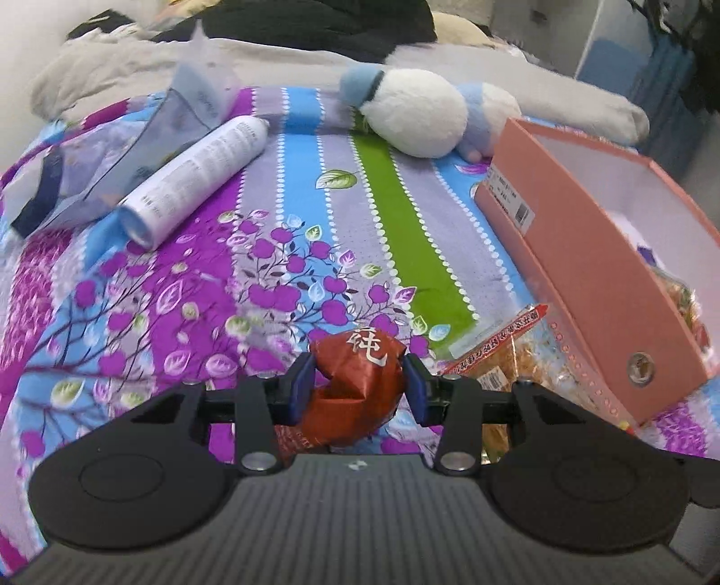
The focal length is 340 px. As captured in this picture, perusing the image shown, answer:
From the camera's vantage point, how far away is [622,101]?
0.756m

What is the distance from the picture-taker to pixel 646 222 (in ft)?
1.317

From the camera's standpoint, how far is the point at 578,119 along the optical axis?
0.602 m

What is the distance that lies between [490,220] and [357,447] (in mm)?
281

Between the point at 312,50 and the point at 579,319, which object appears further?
the point at 312,50

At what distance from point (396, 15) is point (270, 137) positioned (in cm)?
56.2

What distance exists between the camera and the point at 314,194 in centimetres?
34.8

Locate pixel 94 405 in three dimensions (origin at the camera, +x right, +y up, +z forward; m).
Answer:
(-0.183, -0.084, 0.167)

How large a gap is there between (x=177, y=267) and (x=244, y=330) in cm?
9.5

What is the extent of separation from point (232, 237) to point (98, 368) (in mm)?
167

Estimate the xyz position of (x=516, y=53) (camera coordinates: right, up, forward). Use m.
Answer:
(0.561, 0.821, 0.900)

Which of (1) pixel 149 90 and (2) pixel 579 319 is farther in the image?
(1) pixel 149 90

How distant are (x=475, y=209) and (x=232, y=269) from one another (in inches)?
10.56

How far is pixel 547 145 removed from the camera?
0.326m

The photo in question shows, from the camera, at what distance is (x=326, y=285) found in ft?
0.919

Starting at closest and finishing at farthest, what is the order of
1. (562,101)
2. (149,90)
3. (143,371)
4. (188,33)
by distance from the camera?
(143,371) < (149,90) < (188,33) < (562,101)

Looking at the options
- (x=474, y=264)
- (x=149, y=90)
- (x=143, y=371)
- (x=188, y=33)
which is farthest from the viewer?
(x=188, y=33)

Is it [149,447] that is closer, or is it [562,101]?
[149,447]

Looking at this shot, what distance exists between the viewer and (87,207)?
24.7 centimetres

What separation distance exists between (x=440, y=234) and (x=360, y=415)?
23.8cm

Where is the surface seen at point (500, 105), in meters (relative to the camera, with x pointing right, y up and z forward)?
(0.193, 0.245, 0.390)

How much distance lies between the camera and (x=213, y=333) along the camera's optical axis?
21.2cm

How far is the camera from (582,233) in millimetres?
227
